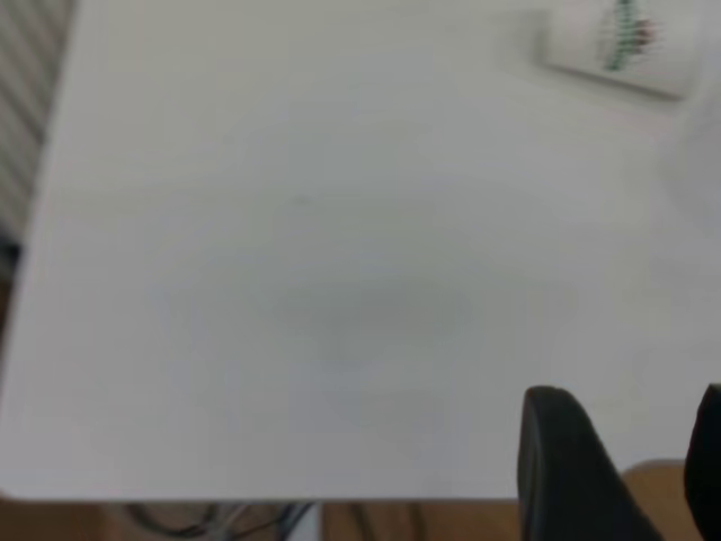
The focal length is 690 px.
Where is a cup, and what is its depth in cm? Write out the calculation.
Pixel: (620, 45)
Edge pixels: (543, 49), (697, 49)
Apparent span = 697 − 543 = 154 px
True span ≈ 13.0 cm
Depth = focal length × true span / apparent span = 690 × 13.0 / 154 = 58.2 cm
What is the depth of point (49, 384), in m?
0.50
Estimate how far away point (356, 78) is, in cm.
61.7
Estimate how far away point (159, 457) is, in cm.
47.8
